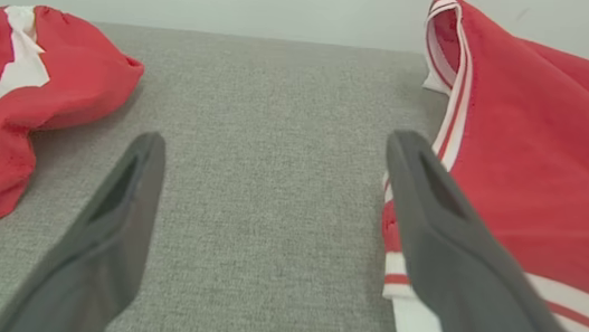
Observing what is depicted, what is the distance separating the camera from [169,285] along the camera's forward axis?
23.4cm

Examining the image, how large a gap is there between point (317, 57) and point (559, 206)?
0.224m

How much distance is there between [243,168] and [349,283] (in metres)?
0.091

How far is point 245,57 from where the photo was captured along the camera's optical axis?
0.428m

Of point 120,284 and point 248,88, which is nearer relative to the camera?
point 120,284

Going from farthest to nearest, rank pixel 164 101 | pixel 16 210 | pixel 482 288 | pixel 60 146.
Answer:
pixel 164 101 > pixel 60 146 > pixel 16 210 > pixel 482 288

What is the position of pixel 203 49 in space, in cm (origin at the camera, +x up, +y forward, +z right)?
(9.6, 43.6, -7.5)

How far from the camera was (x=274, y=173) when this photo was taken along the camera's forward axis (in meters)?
0.297

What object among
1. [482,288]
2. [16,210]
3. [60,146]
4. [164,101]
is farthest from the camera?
[164,101]

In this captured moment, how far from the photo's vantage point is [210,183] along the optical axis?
285 millimetres

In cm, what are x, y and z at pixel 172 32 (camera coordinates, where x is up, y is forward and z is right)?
(11.9, 47.1, -10.9)

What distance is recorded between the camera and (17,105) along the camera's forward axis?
25.3cm

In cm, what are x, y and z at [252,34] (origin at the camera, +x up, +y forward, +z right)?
(16.0, 64.1, -5.1)

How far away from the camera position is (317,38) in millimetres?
646

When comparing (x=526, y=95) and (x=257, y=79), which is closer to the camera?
(x=526, y=95)

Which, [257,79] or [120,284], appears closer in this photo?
[120,284]

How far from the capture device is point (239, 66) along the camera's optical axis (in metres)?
0.408

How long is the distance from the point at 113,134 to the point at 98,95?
1.22 inches

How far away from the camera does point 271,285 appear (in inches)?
9.40

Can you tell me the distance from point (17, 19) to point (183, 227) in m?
0.218

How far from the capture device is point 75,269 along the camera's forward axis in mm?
74

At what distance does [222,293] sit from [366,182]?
10.5 centimetres
